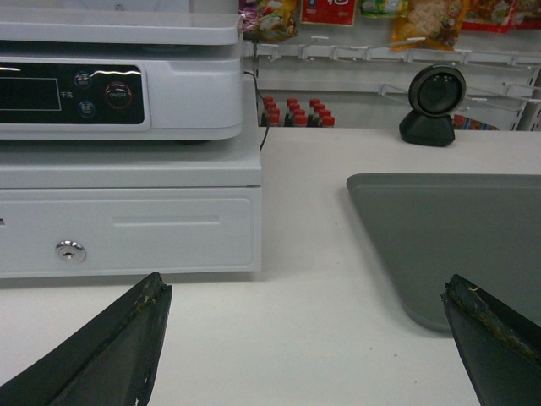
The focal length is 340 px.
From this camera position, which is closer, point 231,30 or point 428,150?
point 231,30

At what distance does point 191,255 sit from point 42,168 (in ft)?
0.40

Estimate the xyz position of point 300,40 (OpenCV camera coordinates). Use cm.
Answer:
(7.1, -51.2, 102.6)

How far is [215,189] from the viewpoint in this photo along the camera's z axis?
25.0 centimetres

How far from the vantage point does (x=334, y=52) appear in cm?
104.2

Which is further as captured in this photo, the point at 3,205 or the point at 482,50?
the point at 482,50

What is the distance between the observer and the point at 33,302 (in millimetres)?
269

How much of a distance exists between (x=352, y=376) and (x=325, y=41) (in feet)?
3.37

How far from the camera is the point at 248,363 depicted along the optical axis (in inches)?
9.08

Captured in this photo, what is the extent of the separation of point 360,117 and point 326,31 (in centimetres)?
29.8

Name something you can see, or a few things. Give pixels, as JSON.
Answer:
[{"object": "white cash register", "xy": [128, 144]}]

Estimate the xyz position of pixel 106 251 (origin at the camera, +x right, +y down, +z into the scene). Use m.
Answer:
(-0.133, 0.033, 0.266)

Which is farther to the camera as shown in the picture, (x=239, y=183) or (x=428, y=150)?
(x=428, y=150)

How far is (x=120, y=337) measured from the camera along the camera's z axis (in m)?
0.07

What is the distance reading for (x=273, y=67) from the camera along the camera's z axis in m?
1.08

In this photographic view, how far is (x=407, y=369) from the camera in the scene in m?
0.23

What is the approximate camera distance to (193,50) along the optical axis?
0.737 feet

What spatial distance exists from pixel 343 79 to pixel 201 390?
1069mm
